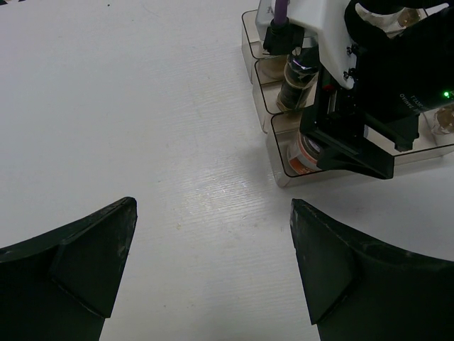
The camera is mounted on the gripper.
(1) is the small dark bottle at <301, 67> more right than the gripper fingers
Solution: yes
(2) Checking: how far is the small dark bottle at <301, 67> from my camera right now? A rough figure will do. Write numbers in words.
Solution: two hundred ninety-one millimetres
